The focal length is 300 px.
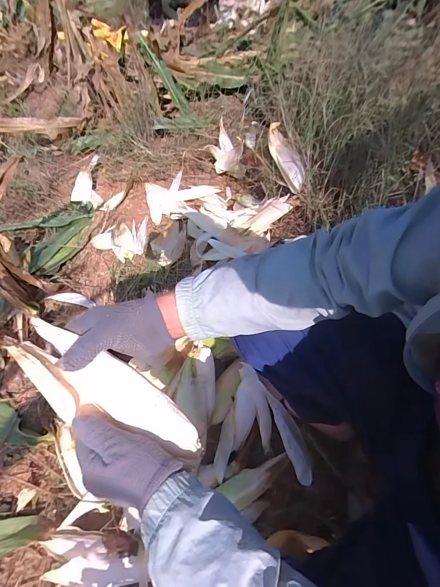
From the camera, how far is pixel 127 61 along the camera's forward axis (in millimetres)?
1229

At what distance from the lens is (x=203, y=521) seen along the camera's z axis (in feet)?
0.782

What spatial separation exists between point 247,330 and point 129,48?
140.3 centimetres

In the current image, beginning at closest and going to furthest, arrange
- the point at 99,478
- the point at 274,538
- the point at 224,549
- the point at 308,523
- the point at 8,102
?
the point at 224,549
the point at 99,478
the point at 274,538
the point at 308,523
the point at 8,102

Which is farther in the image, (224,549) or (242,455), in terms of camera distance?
(242,455)

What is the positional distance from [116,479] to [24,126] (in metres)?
1.363

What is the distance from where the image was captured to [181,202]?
3.727 feet

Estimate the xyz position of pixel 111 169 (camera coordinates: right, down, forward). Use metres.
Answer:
(-0.447, -0.511, 1.244)

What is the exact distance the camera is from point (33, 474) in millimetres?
662

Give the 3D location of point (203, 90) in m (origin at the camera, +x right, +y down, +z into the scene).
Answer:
(-0.082, -0.986, 1.471)

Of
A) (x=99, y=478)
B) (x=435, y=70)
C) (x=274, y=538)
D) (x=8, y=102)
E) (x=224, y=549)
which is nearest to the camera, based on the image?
(x=224, y=549)

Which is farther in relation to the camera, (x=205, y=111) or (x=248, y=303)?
(x=205, y=111)

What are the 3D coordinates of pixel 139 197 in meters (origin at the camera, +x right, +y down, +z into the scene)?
(-0.323, -0.386, 1.215)

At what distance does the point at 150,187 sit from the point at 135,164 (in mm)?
149

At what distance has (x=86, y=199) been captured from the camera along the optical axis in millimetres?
1204

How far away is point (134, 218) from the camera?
3.708ft

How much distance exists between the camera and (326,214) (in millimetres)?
880

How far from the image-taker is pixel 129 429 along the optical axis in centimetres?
30.4

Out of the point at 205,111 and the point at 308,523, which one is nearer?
the point at 308,523

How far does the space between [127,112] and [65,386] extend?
4.056 feet

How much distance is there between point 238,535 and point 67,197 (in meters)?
1.316

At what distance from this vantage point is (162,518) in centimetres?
24.4

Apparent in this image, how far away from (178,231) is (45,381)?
0.802m
